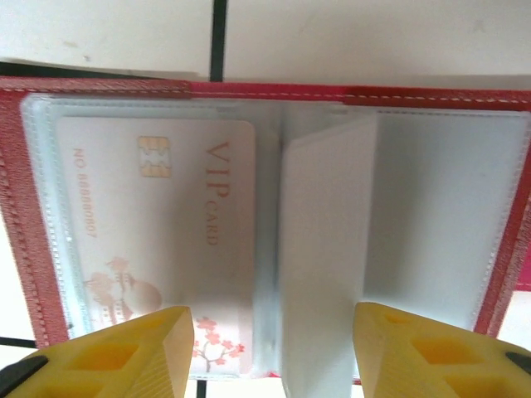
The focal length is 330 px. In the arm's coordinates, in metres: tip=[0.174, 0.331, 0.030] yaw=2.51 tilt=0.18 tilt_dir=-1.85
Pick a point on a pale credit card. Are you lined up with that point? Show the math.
Pale credit card: pixel (158, 241)
Spot straight below the gripper: (274, 299)
Error right in the picture ≈ -0.035 m
Error up in the picture ≈ 0.020 m
Picture right, in the arm's axes = (cos(yaw), sin(yaw)) = (cos(2.51), sin(2.51)) = (-0.807, 0.590)
Picture up, in the arm's axes = (-sin(yaw), cos(yaw)) = (-0.590, -0.807)
Move = error right × picture right + error up × picture up = -0.035 × (-0.807, 0.590) + 0.020 × (-0.590, -0.807) = (0.016, -0.037) m
Target = tip + move = (0.174, 0.331) + (0.016, -0.037) = (0.190, 0.294) m
Distance to move = √(0.016² + (-0.037)²) = 0.040 m
Lined up (within 0.02 m)? 0.040 ≥ 0.02, so no
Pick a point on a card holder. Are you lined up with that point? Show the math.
Card holder: pixel (17, 207)
Spot straight below the gripper: (274, 299)
Error right in the picture ≈ -0.078 m
Error up in the picture ≈ 0.032 m
Picture right, in the arm's axes = (cos(yaw), sin(yaw)) = (cos(2.51), sin(2.51)) = (-0.807, 0.590)
Picture up, in the arm's axes = (-sin(yaw), cos(yaw)) = (-0.590, -0.807)
Move = error right × picture right + error up × picture up = -0.078 × (-0.807, 0.590) + 0.032 × (-0.590, -0.807) = (0.044, -0.072) m
Target = tip + move = (0.174, 0.331) + (0.044, -0.072) = (0.218, 0.259) m
Distance to move = √(0.044² + (-0.072)²) = 0.084 m
Lined up (within 0.02 m)? 0.084 ≥ 0.02, so no
